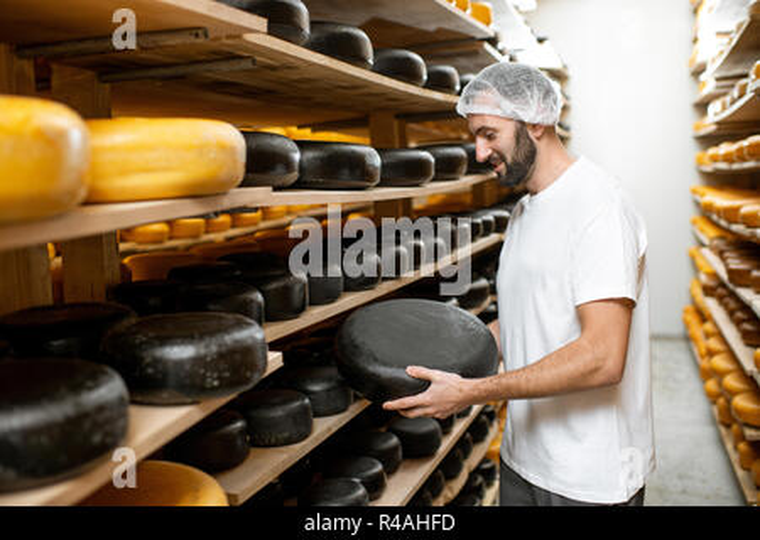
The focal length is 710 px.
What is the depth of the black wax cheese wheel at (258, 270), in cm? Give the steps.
Endpoints: (218, 260), (285, 260)
Real size ≈ 18.8 cm
Size in pixels = 285 − 218 = 67 px
Depth = focal length × real size ÷ size in pixels = 710 × 18.8 ÷ 67 = 199.2 cm
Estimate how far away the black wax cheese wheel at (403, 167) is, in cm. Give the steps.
Endpoints: (380, 167), (435, 167)
Real size ≈ 19.2 cm
Size in pixels = 435 − 380 = 55 px
Depth = focal length × real size ÷ size in pixels = 710 × 19.2 ÷ 55 = 247.9 cm
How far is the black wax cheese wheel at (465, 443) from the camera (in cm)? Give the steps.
Endpoints: (469, 433), (454, 449)
Real size ≈ 10.5 cm
Size in pixels = √((469 − 454)² + (449 − 433)²) = 22 px
Depth = focal length × real size ÷ size in pixels = 710 × 10.5 ÷ 22 = 338.9 cm
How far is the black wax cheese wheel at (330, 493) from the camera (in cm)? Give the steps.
Endpoints: (300, 497), (369, 497)
Real size ≈ 19.9 cm
Size in pixels = 369 − 300 = 69 px
Depth = focal length × real size ÷ size in pixels = 710 × 19.9 ÷ 69 = 204.8 cm
